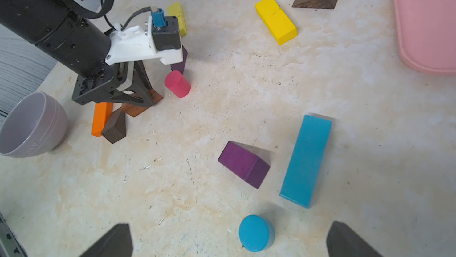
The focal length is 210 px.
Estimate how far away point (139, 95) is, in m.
0.307
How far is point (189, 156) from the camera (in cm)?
28.7
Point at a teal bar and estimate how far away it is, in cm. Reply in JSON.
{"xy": [306, 160], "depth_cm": 21.9}
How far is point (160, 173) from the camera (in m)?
0.292
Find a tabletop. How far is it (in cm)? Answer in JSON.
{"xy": [387, 169], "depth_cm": 20.0}
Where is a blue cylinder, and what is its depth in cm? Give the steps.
Location: (256, 233)
Opposite edges: (239, 226), (272, 242)
Size in pixels = sqrt((272 - 239)**2 + (242 - 226)**2) = 37 px
Real size ~ 3.3 cm
Distance from the camera = focal length * real size / size in pixels = 210 * 3.3 / 37 = 18.7 cm
